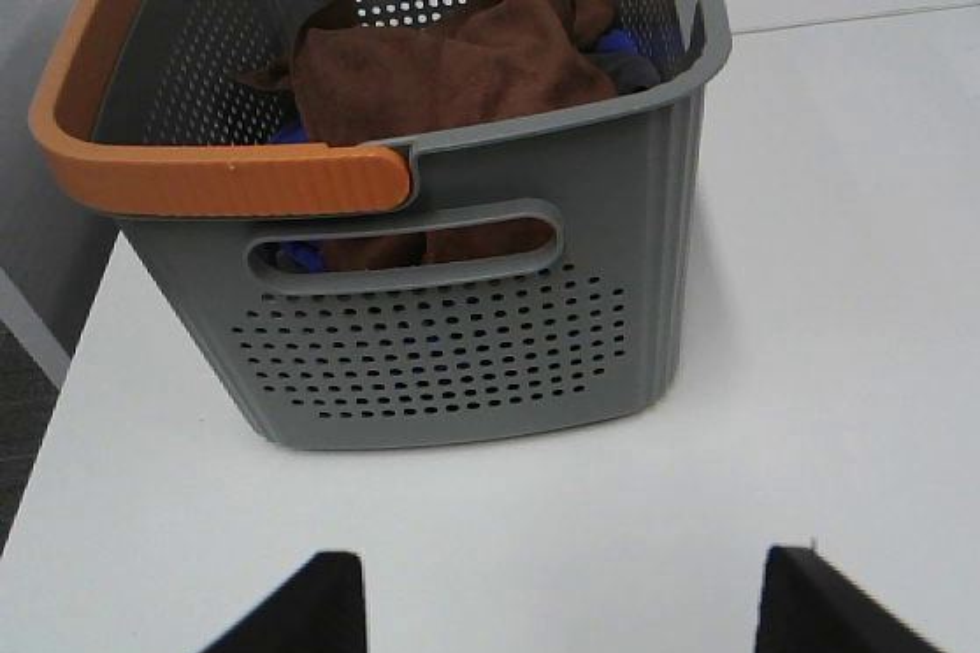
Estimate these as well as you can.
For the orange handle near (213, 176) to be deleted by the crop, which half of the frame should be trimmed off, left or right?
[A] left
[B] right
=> A
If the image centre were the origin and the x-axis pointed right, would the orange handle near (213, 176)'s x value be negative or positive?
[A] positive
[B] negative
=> B
